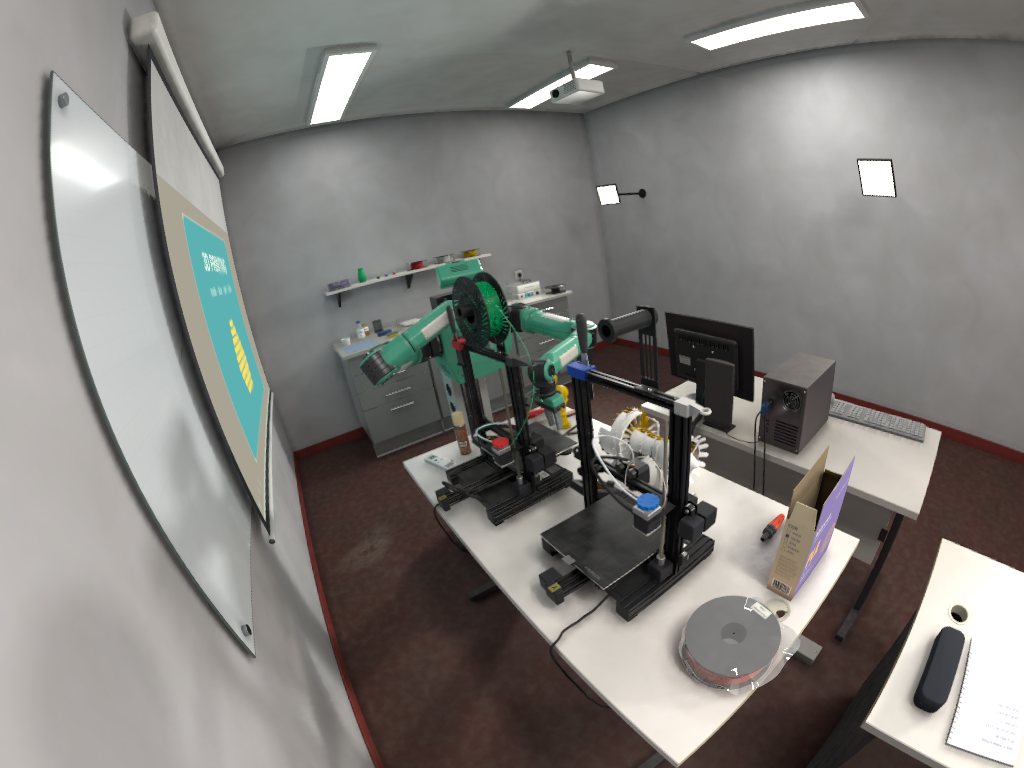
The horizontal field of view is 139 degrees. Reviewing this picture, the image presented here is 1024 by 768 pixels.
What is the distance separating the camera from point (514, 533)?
1144mm

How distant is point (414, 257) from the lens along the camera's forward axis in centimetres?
358.1

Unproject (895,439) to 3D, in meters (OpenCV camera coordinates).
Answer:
(1.409, 0.204, 1.086)

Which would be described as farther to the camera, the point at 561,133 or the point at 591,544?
the point at 561,133

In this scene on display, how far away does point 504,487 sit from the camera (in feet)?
4.252

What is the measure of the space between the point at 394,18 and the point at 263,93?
3.381 ft

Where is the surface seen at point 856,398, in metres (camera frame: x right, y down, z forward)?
(2.741, 0.115, 2.572)

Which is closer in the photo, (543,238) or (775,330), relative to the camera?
(775,330)

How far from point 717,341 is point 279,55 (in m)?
2.549

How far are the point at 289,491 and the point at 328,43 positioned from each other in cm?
264.1

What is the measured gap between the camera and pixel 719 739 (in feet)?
3.079

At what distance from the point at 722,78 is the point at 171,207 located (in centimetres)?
383.4

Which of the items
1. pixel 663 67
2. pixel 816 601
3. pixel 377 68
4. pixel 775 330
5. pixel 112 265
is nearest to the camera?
pixel 112 265

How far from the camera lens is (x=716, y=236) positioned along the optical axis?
10.902 feet

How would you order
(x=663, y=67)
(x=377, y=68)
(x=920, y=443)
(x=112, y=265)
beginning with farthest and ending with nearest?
1. (x=663, y=67)
2. (x=377, y=68)
3. (x=920, y=443)
4. (x=112, y=265)

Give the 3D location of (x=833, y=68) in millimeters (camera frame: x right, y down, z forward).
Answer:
(2289, -2247, 1763)

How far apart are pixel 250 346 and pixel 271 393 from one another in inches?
21.36

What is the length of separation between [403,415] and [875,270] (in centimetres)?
379.6

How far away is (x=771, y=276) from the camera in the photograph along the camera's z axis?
2.984m

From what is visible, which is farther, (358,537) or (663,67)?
(663,67)

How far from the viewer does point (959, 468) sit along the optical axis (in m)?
1.599

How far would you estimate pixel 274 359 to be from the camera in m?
3.151

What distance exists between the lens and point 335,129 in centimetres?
290.7
